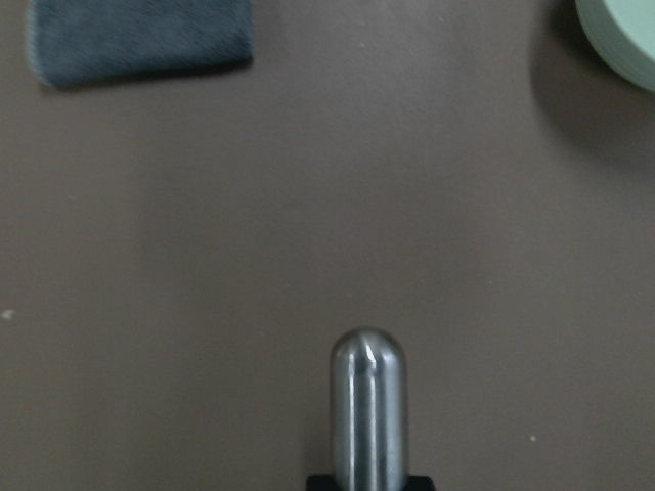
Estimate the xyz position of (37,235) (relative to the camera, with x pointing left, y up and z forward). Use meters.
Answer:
(0.163, 0.005, 0.264)

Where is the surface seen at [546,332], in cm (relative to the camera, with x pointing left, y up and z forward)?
(-11.6, -4.7, 25.2)

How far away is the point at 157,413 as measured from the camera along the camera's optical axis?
10.06 inches

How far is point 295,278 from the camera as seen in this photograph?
0.847 ft

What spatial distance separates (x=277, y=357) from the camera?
25.6cm

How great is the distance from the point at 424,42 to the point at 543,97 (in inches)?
2.87

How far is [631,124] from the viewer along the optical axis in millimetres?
259

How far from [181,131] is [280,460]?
0.188 meters

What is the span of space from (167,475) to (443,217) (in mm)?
204

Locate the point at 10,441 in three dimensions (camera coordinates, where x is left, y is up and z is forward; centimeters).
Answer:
(17.4, -10.8, 25.7)

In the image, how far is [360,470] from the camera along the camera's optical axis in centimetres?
13.2

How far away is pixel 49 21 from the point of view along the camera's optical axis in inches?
10.19

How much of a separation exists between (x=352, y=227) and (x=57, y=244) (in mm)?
164

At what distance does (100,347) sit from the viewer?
259 mm

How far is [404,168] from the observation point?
26.0cm

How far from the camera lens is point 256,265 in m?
0.259

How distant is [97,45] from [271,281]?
0.524ft

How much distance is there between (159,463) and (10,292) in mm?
126
